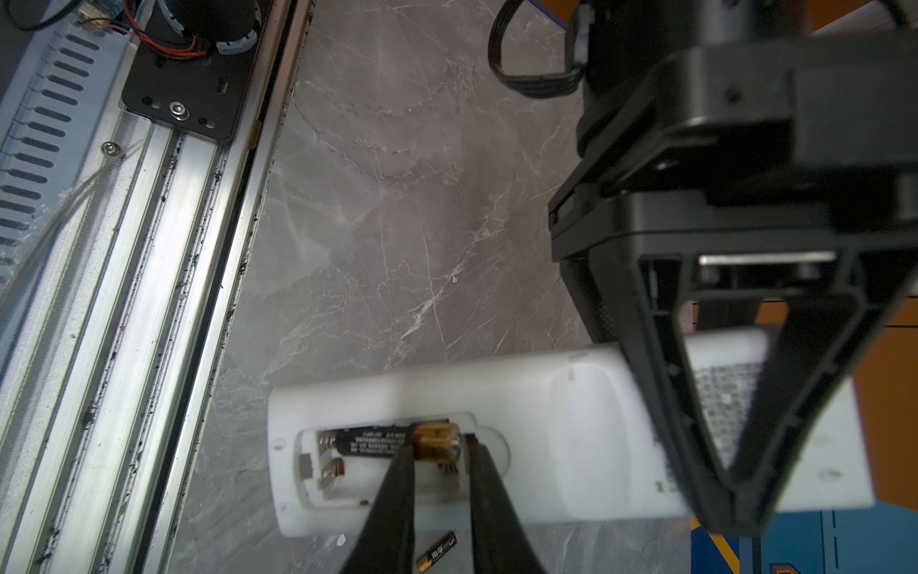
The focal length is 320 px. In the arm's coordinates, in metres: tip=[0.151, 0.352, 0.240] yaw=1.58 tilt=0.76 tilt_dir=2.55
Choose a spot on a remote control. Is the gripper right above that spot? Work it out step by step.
Remote control: pixel (571, 422)
Spot straight below the gripper: (440, 458)
Offset right in the image ≈ 0.033 m
Offset up in the image ≈ 0.010 m
Image right, in the arm's axes = (cos(yaw), sin(yaw)) = (cos(1.58), sin(1.58)) = (-0.009, 1.000)
Image up, in the arm's axes = (-sin(yaw), cos(yaw)) = (-1.000, -0.009)
Move = offset right * image right + offset up * image up = 0.033 * (-0.009, 1.000) + 0.010 * (-1.000, -0.009) = (-0.010, 0.033) m
Target = tip + move = (0.151, 0.352) + (-0.010, 0.033) = (0.141, 0.385) m
Length of the move = sqrt((-0.010)^2 + 0.033^2) = 0.034 m
Lined up (within 0.02 m)? 0.034 >= 0.02, so no
